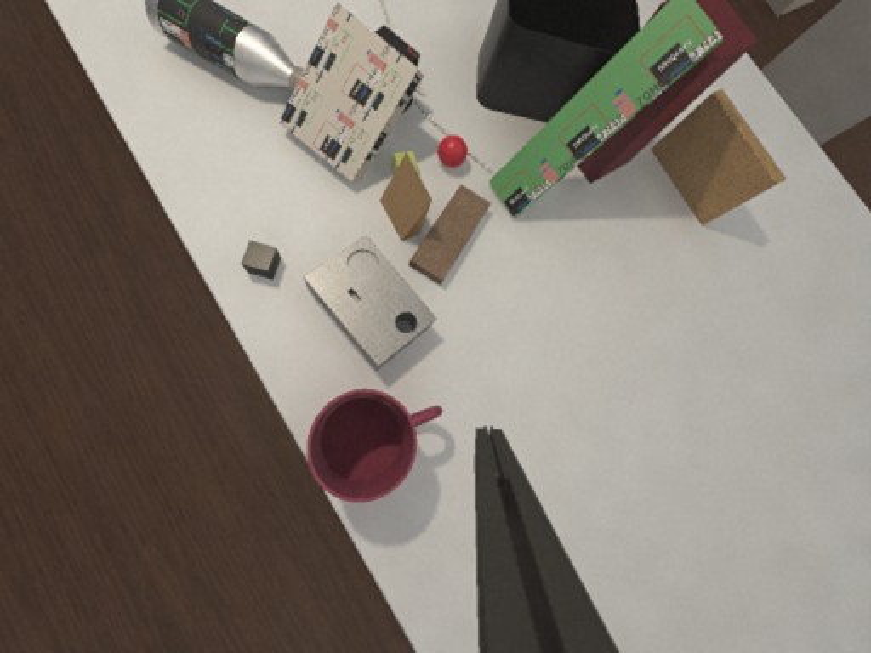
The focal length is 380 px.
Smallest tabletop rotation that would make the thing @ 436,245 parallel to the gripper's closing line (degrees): 61
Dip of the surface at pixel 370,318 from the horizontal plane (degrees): 0
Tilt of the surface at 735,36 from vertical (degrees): 90
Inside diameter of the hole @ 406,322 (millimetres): 24
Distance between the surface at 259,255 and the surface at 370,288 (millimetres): 123
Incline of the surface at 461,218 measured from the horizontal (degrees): 0
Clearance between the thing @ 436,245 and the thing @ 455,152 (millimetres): 26
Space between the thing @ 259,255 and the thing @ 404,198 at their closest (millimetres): 139
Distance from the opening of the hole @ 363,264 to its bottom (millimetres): 4
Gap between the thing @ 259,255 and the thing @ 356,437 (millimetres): 158
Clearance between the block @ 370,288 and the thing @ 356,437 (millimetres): 28
